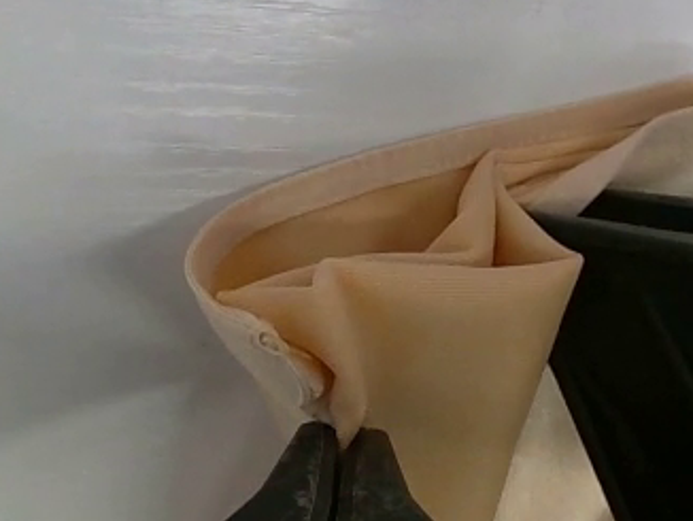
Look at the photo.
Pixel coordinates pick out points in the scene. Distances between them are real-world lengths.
What's the as-the-crow-flies distance from the spot at (623, 192) to the spot at (566, 479)? About 0.082 meters.
checking depth order, the spot at (566, 479) or the spot at (404, 166) nearer the camera? The spot at (404, 166).
Estimate depth: the spot at (41, 313). About 0.148 meters.
How far does the camera sit from the spot at (589, 419)? About 0.150 meters.
How far is it from the spot at (41, 313) over to the spot at (589, 419)? About 0.100 meters.
How far back from the lens is the spot at (243, 424)? About 0.172 meters.
Estimate the distance from the camera to the spot at (73, 396). About 0.154 meters.
the spot at (623, 192) further than 0.09 meters from cam Yes.
